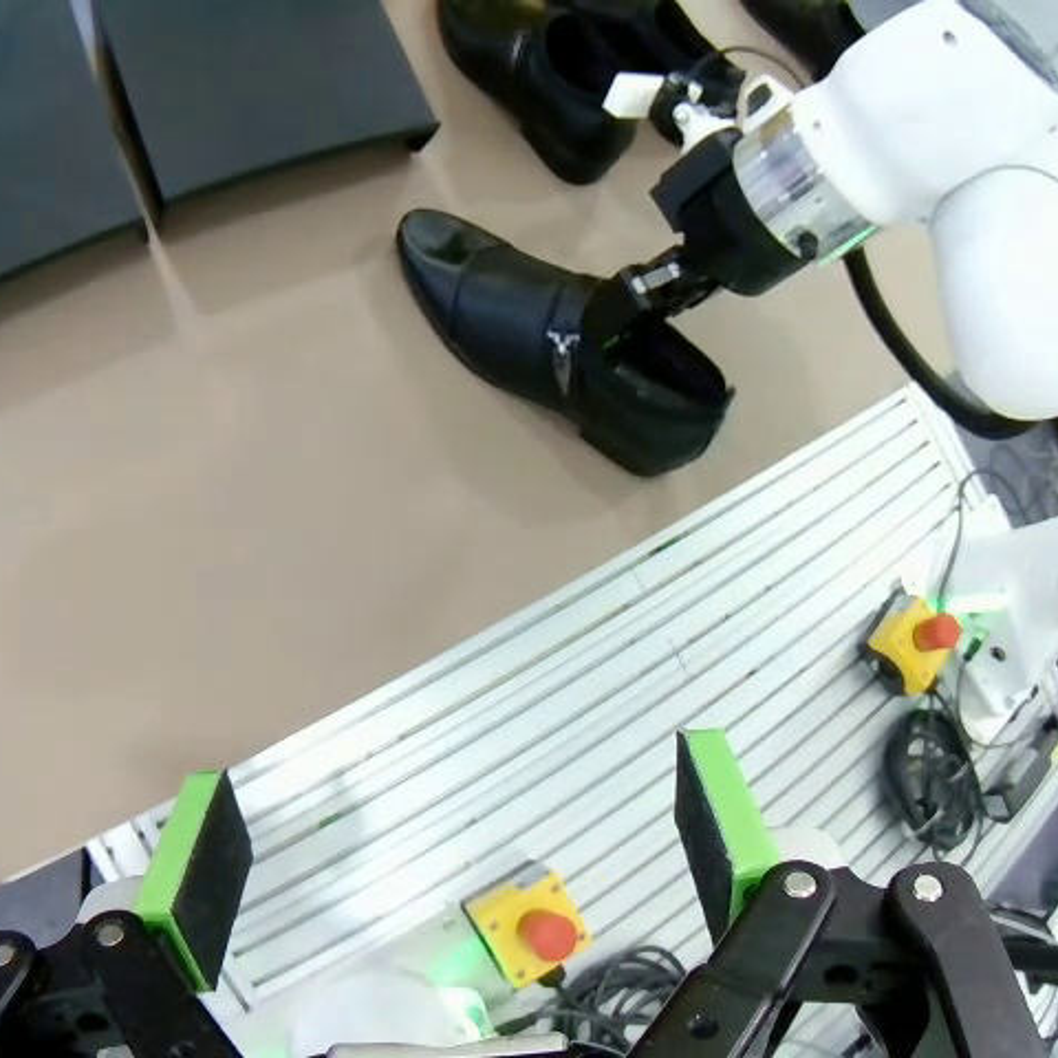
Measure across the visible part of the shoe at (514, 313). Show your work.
Physical size ~ 26.9 cm
Opposite edges: (396, 238), (713, 438)
Apparent size = sqrt((713 - 396)**2 + (438 - 238)**2) = 375 px
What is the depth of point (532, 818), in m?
0.655
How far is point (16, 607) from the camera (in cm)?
46.4
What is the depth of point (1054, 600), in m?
0.668
